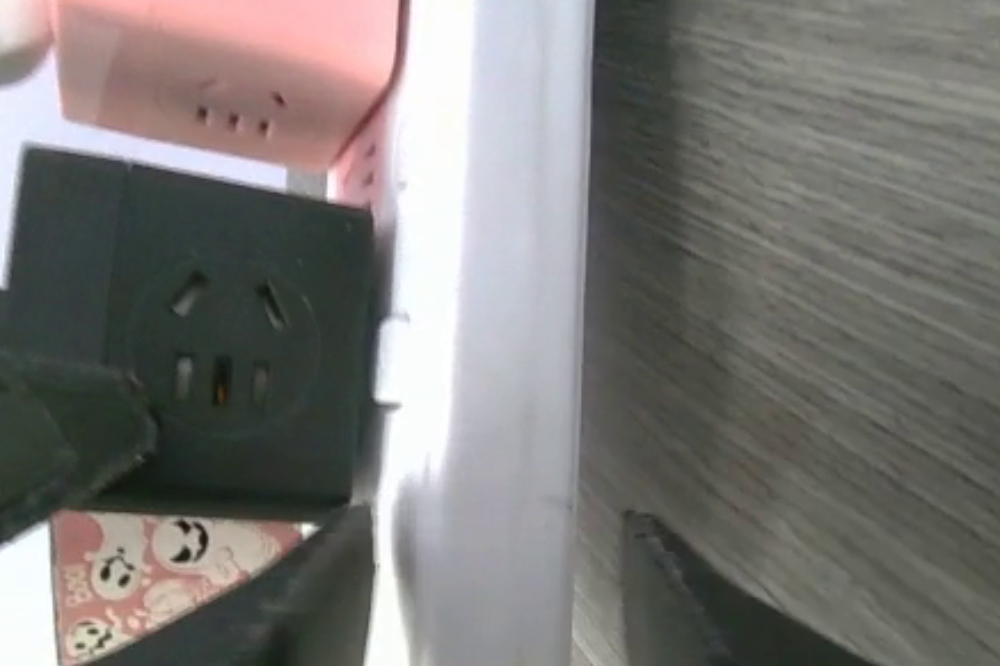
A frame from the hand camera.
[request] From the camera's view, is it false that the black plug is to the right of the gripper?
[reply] yes
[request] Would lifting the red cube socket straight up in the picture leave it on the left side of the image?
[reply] yes
